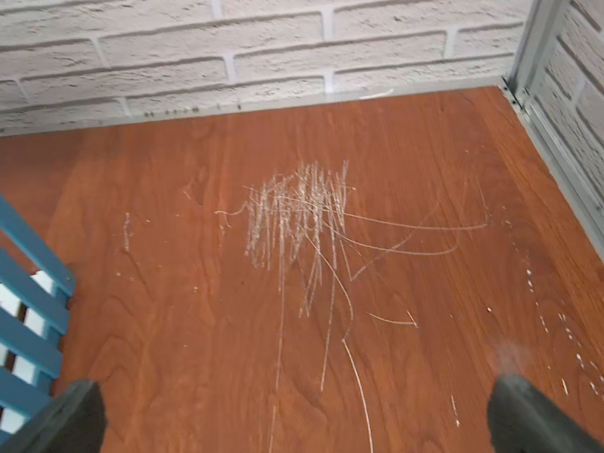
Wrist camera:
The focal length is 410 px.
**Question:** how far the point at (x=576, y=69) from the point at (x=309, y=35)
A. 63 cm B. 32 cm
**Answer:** B

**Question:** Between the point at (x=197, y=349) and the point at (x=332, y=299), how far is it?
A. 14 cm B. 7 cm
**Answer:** A

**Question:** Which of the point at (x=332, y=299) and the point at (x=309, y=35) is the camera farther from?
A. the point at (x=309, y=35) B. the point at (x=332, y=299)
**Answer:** A

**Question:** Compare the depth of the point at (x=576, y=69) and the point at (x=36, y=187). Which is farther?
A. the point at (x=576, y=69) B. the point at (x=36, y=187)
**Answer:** B

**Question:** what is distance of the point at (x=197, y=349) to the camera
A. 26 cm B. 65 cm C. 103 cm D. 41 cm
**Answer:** D

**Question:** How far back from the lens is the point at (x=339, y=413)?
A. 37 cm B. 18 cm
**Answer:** A

